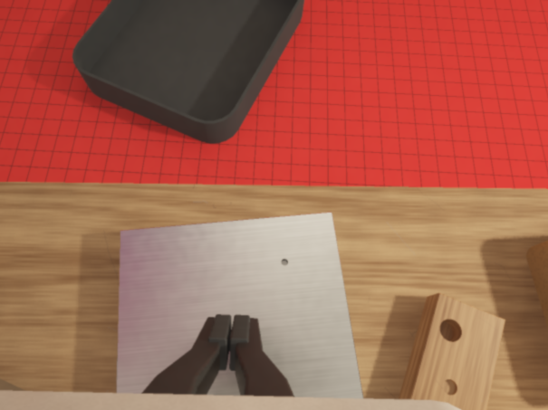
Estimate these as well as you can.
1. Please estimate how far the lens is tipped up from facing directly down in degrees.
21 deg
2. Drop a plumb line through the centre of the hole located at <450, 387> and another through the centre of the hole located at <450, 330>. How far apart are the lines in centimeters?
3 centimeters
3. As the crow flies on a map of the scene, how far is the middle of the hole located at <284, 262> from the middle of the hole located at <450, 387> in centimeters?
13 centimeters
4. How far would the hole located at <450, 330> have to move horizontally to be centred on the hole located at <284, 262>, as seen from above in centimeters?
12 centimeters
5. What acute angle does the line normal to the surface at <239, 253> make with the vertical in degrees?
0 deg
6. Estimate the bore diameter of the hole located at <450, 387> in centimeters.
1 centimeter
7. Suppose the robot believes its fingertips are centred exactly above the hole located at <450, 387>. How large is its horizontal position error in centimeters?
13 centimeters
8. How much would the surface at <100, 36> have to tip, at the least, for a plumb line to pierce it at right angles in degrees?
90 deg
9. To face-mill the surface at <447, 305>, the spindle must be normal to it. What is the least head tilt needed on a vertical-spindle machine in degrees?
0 deg
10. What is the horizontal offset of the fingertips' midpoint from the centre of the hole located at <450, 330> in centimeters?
14 centimeters
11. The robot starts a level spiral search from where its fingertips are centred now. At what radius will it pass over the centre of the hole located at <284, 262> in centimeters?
6 centimeters
